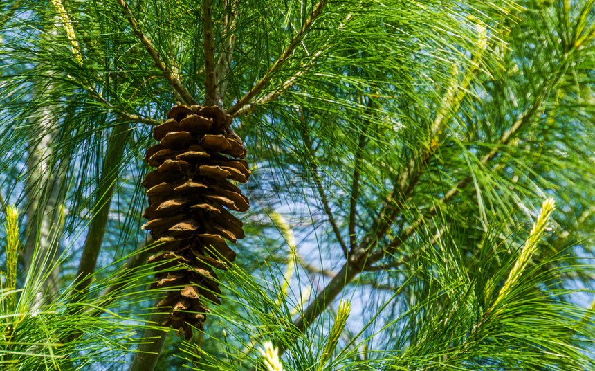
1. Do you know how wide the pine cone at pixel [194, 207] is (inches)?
roughly 2.9 in
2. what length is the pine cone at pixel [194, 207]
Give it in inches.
roughly 6.9 in
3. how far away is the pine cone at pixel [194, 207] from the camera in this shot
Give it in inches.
roughly 26.5 in
